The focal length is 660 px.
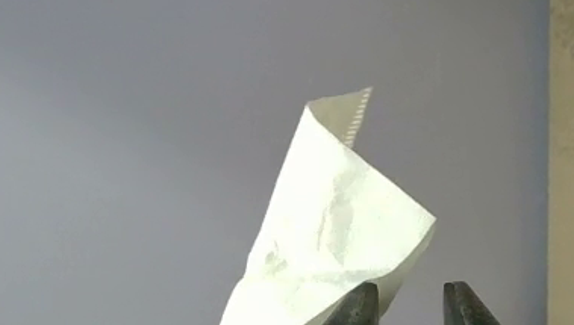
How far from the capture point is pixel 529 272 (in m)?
0.73

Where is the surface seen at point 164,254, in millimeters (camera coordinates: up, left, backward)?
(-98, 124, -716)

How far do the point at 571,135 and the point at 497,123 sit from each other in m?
0.10

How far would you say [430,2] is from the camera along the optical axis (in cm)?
73.6

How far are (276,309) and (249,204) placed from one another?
0.57 m

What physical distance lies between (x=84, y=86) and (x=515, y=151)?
0.47 m

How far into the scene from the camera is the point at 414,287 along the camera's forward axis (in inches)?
28.66

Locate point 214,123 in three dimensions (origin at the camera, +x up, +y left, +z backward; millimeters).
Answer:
(39, 72, -722)

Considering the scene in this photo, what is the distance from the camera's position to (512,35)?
74.1cm

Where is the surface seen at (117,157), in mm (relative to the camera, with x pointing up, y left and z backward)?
(2, 167, -717)

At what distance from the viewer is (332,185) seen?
0.15 m

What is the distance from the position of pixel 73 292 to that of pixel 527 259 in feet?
1.63

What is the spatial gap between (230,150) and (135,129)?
0.315 feet

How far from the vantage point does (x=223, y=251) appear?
2.361ft

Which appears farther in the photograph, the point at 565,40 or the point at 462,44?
the point at 462,44

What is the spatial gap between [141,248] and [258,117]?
7.18 inches

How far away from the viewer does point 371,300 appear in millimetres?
131

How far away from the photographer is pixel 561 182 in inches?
26.86

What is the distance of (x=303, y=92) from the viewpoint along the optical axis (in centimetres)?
72.7

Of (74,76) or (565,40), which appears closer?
(565,40)
